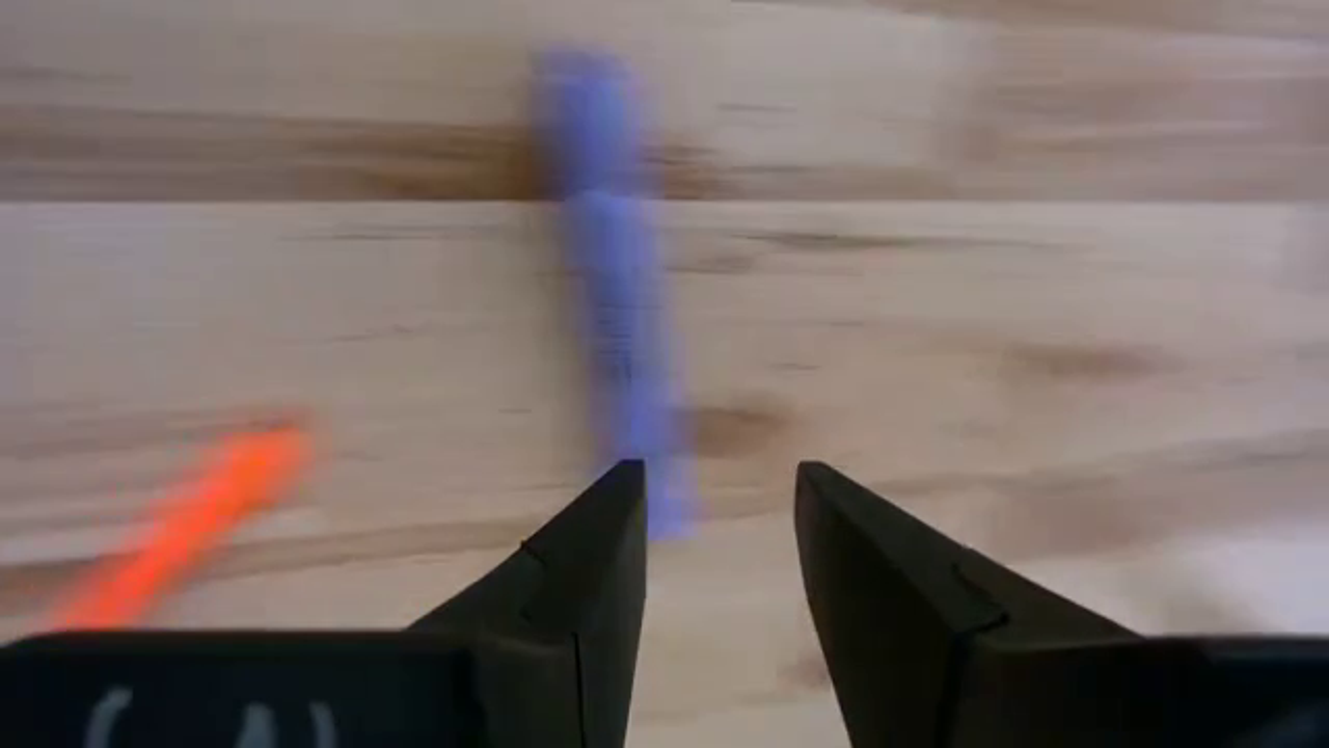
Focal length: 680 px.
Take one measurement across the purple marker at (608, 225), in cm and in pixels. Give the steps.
Actual size ≈ 14.0 cm
Edge pixels: (580, 50), (659, 536)
Apparent size = √((659 - 580)² + (536 - 50)²) = 492 px
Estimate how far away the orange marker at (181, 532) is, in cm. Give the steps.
Actual size ≈ 1.8 cm
Edge pixels: (159, 509), (206, 558)
Apparent size = √((206 - 159)² + (558 - 509)²) = 68 px
Depth = focal length · actual size / apparent size = 680 · 1.8 / 68 = 18.0 cm
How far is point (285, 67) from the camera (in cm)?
13.9
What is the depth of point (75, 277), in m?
0.14
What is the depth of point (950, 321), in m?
0.21
